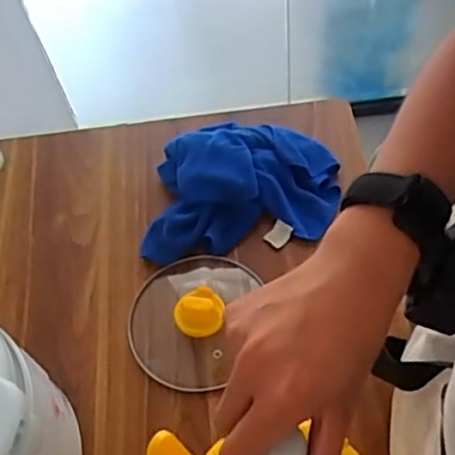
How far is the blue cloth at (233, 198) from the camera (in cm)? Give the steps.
Endpoints: (147, 229), (340, 198)
True span ≈ 24.4 cm
Span in the image = √((340 - 147)² + (229 - 198)²) = 195 px
Focal length ≈ 620 px
Distance = focal length × true span / span in the image = 620 × 24.4 / 195 = 77.6 cm
